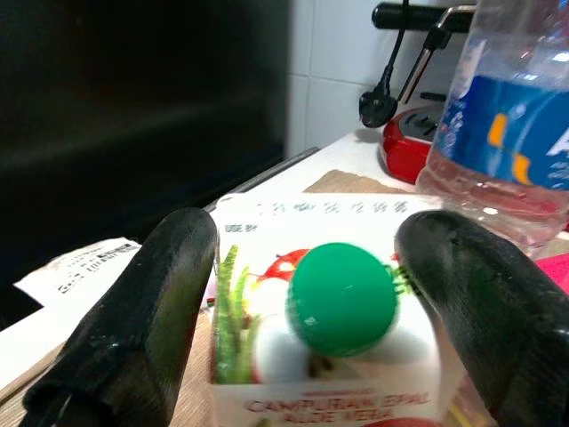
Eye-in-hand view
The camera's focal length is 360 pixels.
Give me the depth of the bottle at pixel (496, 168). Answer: Estimated at 0.124 m.
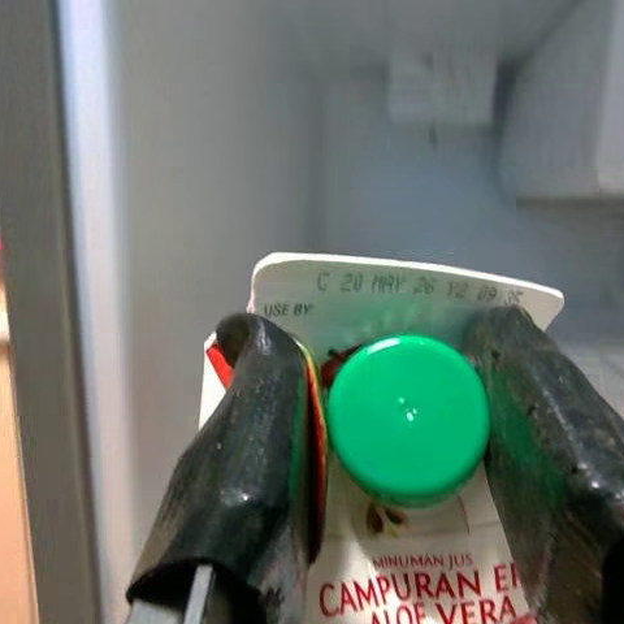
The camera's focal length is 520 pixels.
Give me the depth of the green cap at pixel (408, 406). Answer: Estimated at 0.084 m.
